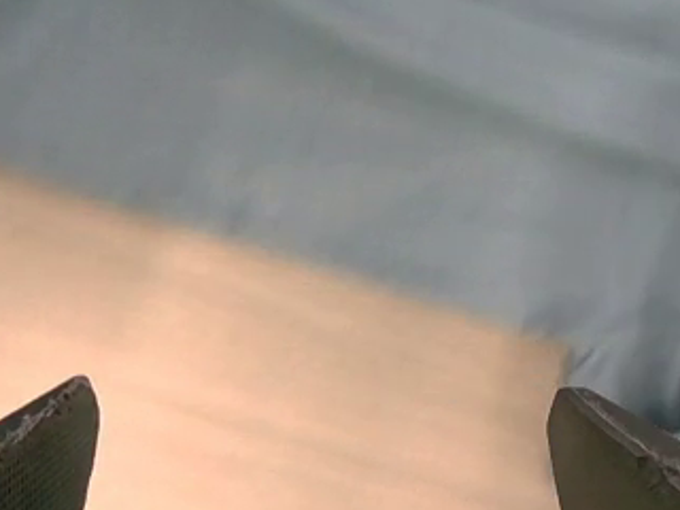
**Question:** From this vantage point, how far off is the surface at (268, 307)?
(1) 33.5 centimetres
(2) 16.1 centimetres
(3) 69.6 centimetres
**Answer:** 1

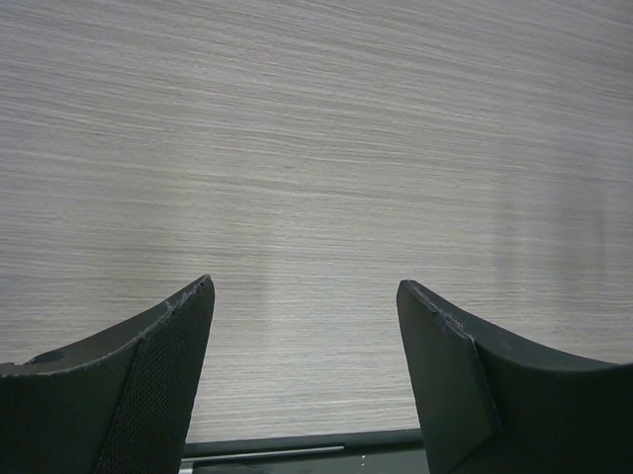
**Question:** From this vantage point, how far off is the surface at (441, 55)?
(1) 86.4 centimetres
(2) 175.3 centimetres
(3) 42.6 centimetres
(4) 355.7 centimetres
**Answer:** 3

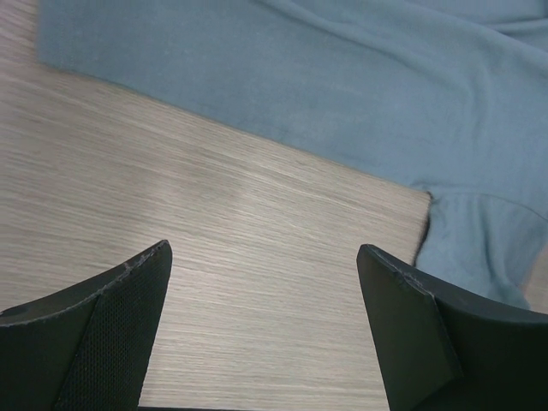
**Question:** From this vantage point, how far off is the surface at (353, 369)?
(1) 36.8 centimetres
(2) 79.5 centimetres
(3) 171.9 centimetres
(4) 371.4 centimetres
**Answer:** 1

